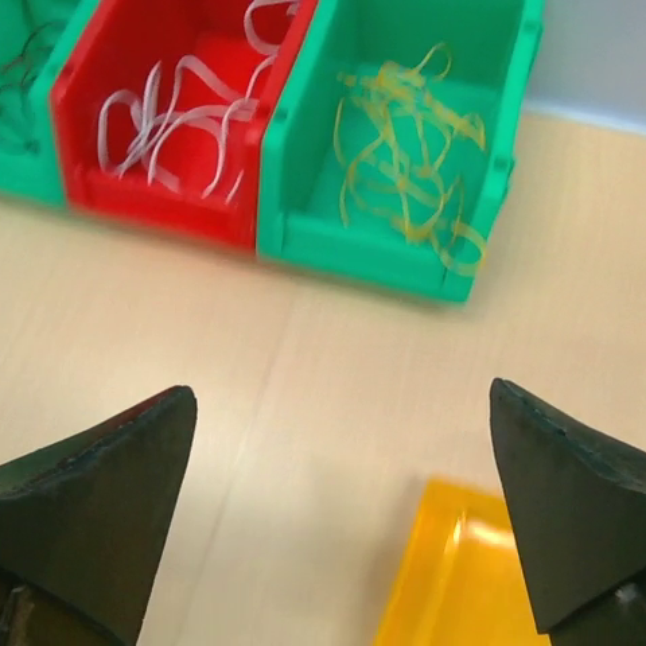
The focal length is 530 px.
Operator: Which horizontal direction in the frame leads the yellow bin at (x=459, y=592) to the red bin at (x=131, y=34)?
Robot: left
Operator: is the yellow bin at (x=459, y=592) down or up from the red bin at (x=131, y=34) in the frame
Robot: down
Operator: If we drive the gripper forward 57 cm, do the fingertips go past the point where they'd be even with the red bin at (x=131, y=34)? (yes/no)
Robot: yes
